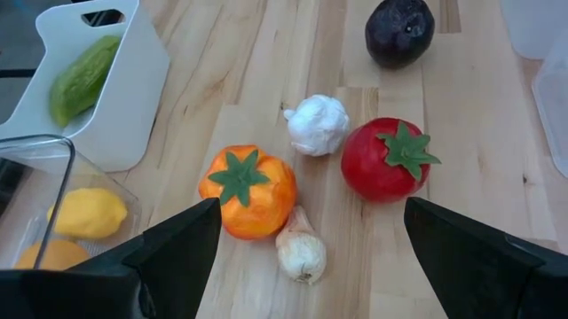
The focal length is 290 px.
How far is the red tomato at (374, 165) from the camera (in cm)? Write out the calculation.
Actual size ≈ 6.8 cm
Edge pixels: (345, 180), (428, 138)
Size in pixels = sqrt((428 - 345)^2 + (180 - 138)^2) = 93 px
Distance from the camera = focal length * actual size / size in pixels = 290 * 6.8 / 93 = 21.2 cm
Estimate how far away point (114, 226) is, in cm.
26.7
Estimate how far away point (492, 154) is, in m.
0.253
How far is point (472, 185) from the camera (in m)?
0.245
